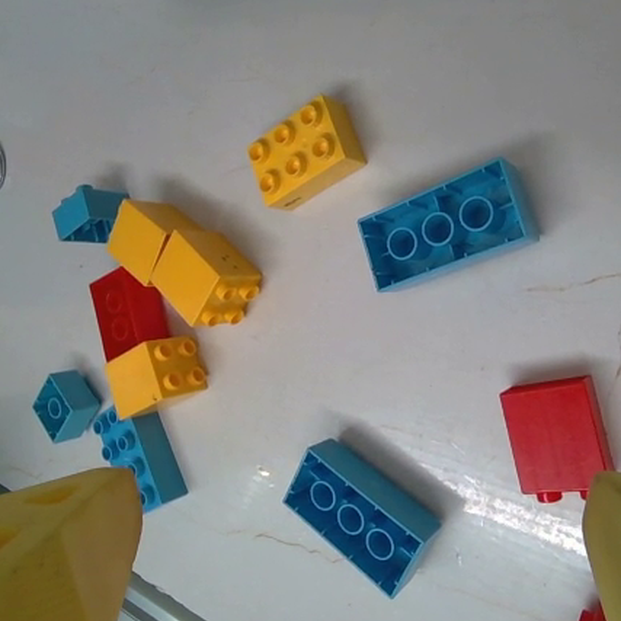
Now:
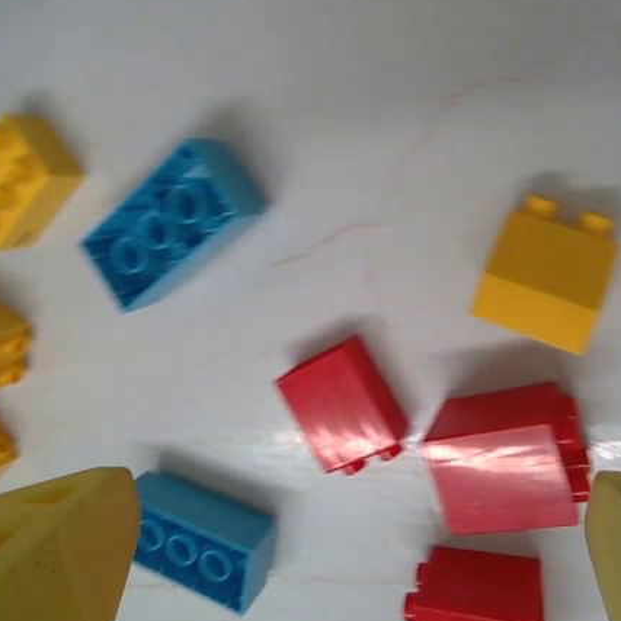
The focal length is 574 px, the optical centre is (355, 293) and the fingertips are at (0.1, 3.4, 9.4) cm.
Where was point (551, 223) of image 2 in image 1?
out of view
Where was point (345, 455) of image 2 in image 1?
[546, 483]
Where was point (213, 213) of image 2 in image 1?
[494, 228]
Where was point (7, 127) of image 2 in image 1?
[321, 106]
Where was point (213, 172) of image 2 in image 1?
[511, 192]
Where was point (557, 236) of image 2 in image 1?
out of view
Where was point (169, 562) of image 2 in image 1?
[337, 526]
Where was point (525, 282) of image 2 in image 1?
out of view
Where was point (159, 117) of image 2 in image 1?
[456, 131]
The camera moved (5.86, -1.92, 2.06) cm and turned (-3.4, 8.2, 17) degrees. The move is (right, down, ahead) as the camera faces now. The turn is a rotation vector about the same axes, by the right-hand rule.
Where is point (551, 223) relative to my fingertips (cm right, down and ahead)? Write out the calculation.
In image 1: out of view, so can't triangulate
Depth by eye ≈ 15.9 cm
Right of the camera = (x - centre x) × depth / focal length = (551 - 355) × 15.9 / 574 = 5.4 cm
Down from the camera = (y - centre y) × depth / focal length = (223 - 293) × 15.9 / 574 = -1.9 cm
From the fingertips = (right, down, depth) - fingertips = (5.4, -1.9, 15.9) - (0.1, 3.4, 9.4) = (5.3, -5.3, 6.5) cm
Would the fingertips close on that exact spot? no
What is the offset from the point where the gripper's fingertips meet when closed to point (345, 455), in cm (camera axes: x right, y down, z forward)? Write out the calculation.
In image 1: (546, 483)
Lens distortion: small
With the camera's turn undone = (546, 483) rotated by (3.4, -8.2, -17) degrees = (496, 391)
Shift in x = 496 - 345 = 151 px
Pixels from centre = 496 - 355 = 141 px
Depth = (focal length × move right - pixels from centre × move ahead) / shift = (574 × 5.86 - 141 × 2.06) / 151 = (3363.64 - 290.46) / 151 = 3073.18 / 151 = 20.4 cm
Right of the camera = (x - centre x) × depth / focal length = (345 - 355) × 20.4 / 574 = -0.4 cm
Down from the camera = (y - centre y) × depth / focal length = (455 - 293) × 20.4 / 574 = 5.8 cm
From the fingertips = (right, down, depth) - fingertips = (-0.4, 5.8, 20.4) - (0.1, 3.4, 9.4) = (-0.5, 2.4, 11.0) cm
Would the fingertips close on that exact spot? no
